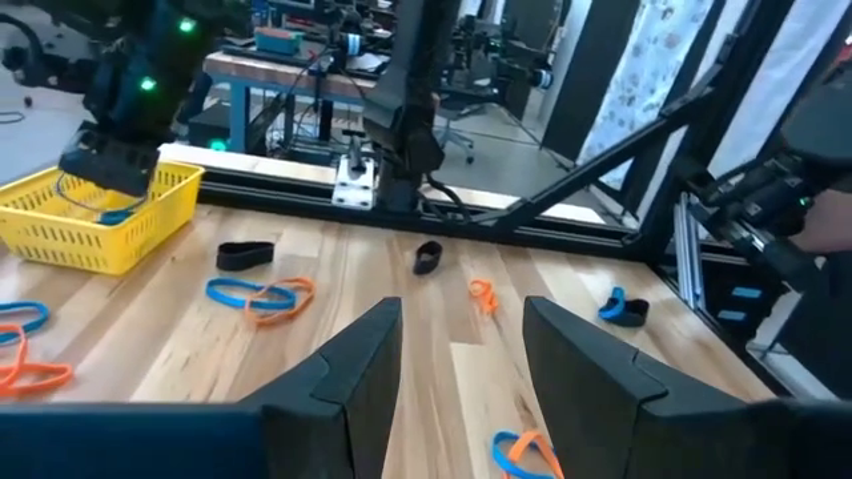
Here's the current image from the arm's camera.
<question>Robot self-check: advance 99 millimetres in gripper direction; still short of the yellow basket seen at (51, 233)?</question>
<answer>yes</answer>
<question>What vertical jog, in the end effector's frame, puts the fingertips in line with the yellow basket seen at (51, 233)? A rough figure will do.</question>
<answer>Move 6 centimetres down.</answer>
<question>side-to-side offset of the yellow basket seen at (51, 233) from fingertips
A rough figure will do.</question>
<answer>Estimate: 32 centimetres left.</answer>
